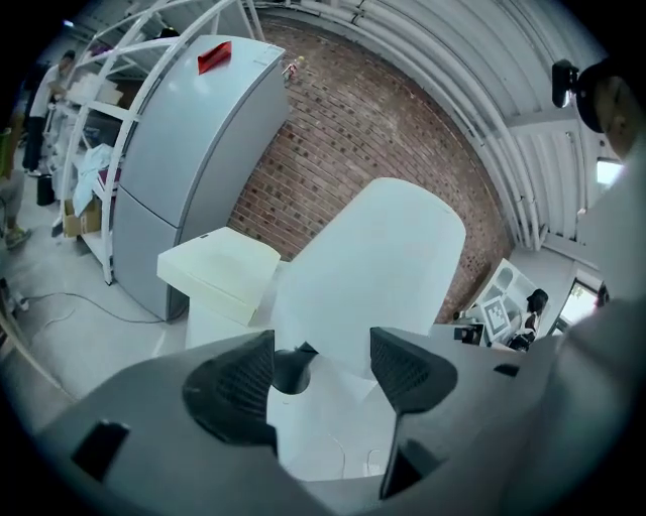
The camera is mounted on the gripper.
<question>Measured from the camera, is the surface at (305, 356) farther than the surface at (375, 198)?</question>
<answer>Yes</answer>
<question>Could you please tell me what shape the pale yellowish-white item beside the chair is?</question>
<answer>Rectangular, like a box</answer>
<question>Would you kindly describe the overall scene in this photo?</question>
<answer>A wide-angle view shows an indoor space with a brick wall, pale pipes and a light-coloured floor. A white chair sits in front of the gripper, with a grey refrigerator and white metal shelving to the left. People are partly visible near the left and right edges.</answer>
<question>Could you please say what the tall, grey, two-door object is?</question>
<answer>A refrigerator</answer>
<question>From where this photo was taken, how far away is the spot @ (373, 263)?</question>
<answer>124 millimeters</answer>
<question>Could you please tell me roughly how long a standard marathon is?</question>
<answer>About 42.2 kilometres</answer>
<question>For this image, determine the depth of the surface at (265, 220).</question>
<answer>1101 millimeters</answer>
